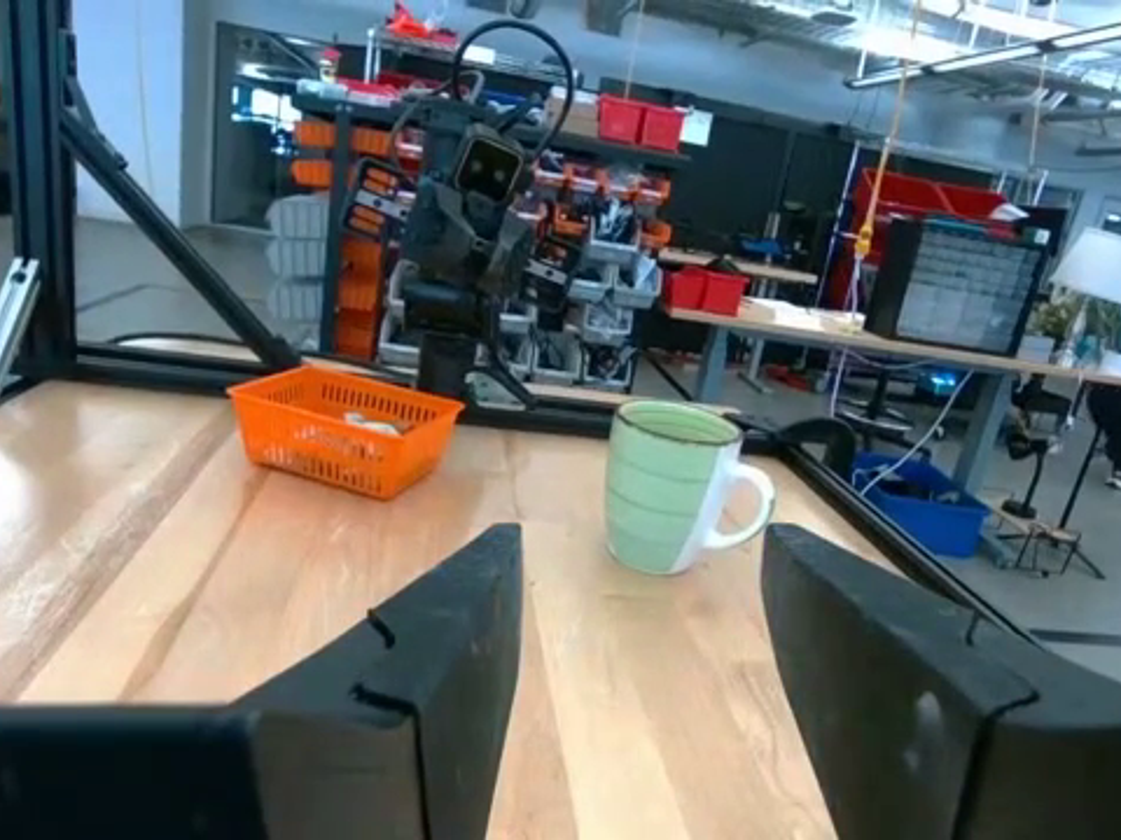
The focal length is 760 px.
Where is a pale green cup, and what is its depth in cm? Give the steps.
Position in the image: (673, 470)
Opposite edges: (608, 487), (774, 487)
Apparent span = 774 − 608 = 166 px
Actual span ≈ 10.9 cm
Depth = focal length × actual span ÷ apparent span = 760 × 10.9 ÷ 166 = 49.9 cm
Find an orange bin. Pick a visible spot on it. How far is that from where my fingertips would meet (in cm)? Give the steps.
Where the fingertips would meet: at (639, 553), depth ≈ 10.9 cm
Orange bin: at (300, 439), depth ≈ 55.0 cm
Forward = object depth − fingertip depth = 55.0 − 10.9 = 44.1 cm
Right of the fingertips ≈ -20.4 cm
Down from the fingertips ≈ -0.7 cm
Straight-line distance = √(forward² + right² + down²) = √(44.1² + (-20.4)² + (-0.7)²) = 48.6 cm
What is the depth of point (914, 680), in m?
0.07
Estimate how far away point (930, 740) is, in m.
0.07
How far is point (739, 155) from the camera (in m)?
4.41
